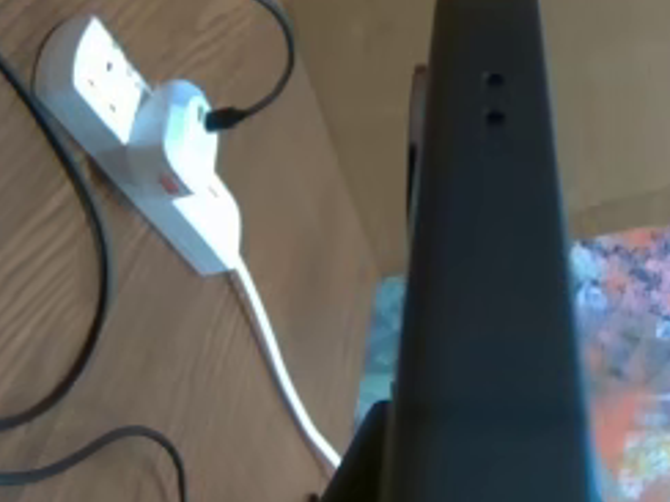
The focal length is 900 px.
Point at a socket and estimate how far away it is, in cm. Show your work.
Location: (130, 119)
Endpoints: (110, 179), (204, 94)
Apparent size = sqrt((204 - 110)^2 + (179 - 94)^2) = 127 px
Physical size: about 7.3 cm
Depth = focal length * physical size / apparent size = 900 * 7.3 / 127 = 51.7 cm
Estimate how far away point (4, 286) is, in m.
0.416
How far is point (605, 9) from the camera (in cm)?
97.9
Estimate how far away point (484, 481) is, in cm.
6.5
